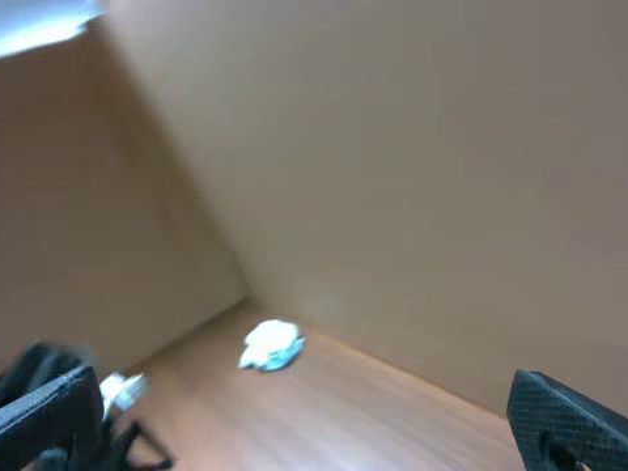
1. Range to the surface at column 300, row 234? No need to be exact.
711mm.
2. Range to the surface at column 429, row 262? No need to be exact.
484mm.
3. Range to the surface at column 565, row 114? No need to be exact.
290mm.
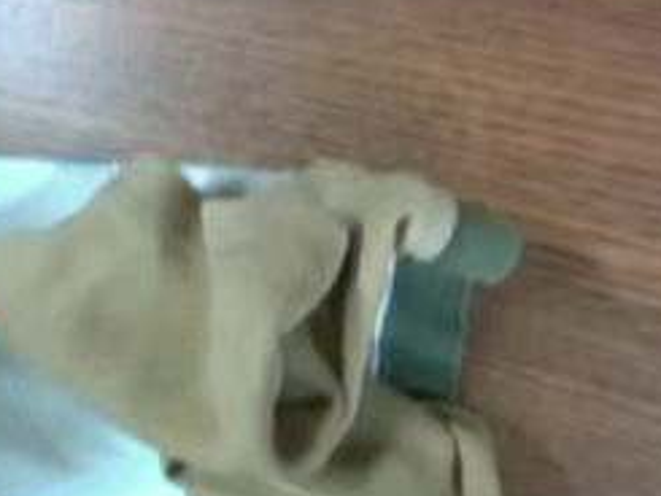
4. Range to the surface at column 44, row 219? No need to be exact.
212mm.
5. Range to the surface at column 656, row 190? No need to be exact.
189mm.
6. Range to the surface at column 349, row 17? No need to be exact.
197mm.
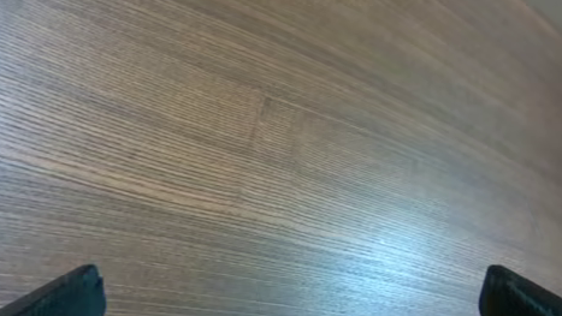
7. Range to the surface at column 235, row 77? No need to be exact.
291mm.
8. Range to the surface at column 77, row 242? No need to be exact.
232mm.
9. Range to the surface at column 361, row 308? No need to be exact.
321mm.
